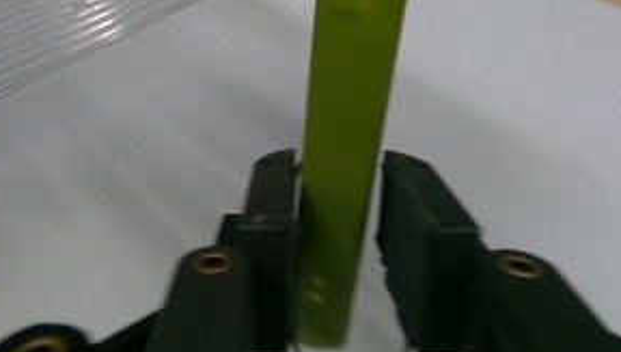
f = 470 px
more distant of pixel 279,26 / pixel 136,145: Pixel 279,26.
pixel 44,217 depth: 0.20m.
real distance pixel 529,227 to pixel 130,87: 0.21m.
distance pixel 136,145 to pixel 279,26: 0.12m.
